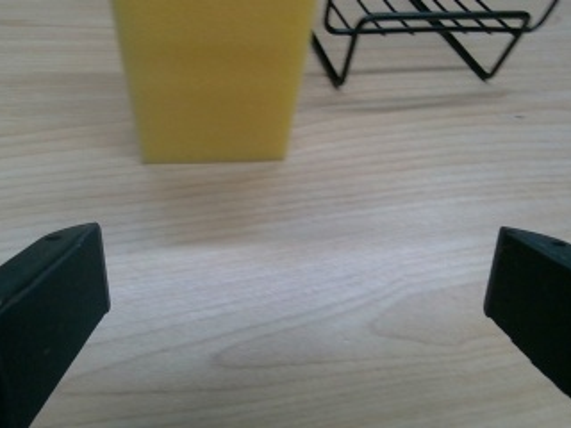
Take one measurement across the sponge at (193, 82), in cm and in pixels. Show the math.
Physical size ≈ 6.7 cm
Edge pixels: (127, 82), (300, 82)
Apparent size = 300 − 127 = 173 px
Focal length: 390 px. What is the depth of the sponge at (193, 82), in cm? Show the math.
Distance from the camera = focal length × physical size / apparent size = 390 × 6.7 / 173 = 15.1 cm
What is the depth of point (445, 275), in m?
0.164
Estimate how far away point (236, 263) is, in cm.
15.7
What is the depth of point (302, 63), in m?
0.150
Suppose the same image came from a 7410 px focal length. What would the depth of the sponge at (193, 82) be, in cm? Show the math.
Distance from the camera = focal length × physical size / apparent size = 7410 × 6.7 / 173 = 287.0 cm
